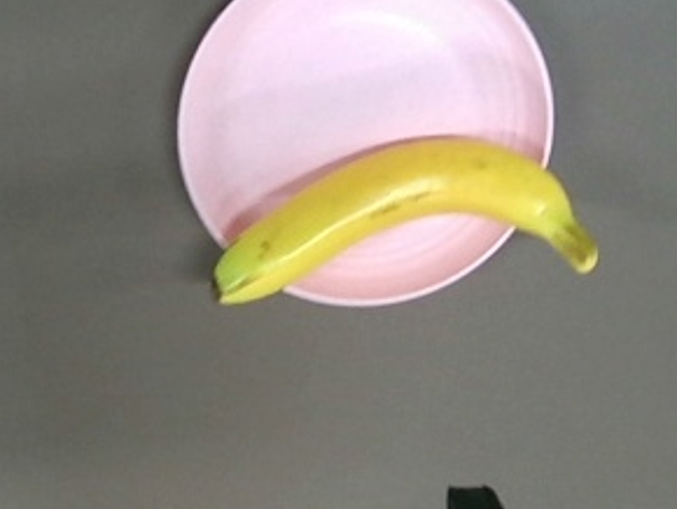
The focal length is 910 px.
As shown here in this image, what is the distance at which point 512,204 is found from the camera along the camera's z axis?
466 mm

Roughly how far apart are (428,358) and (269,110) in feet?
0.595

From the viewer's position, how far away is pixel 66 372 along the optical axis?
1.787 feet

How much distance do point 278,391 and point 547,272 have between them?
0.174 meters

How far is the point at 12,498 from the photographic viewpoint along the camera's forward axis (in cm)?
57.6

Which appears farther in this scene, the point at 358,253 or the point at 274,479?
the point at 274,479

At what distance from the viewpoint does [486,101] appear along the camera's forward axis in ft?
1.616

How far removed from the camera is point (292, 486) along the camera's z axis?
58.6cm

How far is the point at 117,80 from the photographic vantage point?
481 millimetres

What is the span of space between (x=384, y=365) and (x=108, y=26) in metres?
0.257

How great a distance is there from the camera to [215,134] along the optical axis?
0.483 meters

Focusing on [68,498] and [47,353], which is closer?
[47,353]

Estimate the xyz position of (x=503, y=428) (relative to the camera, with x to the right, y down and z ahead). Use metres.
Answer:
(0.100, 0.106, 0.581)

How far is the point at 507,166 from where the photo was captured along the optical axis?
0.470 metres

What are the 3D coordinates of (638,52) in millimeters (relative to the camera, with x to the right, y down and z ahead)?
(161, -110, 498)

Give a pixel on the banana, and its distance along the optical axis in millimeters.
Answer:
(400,208), 472 millimeters

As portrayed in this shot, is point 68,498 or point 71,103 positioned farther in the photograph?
point 68,498

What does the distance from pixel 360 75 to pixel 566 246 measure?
0.137 m
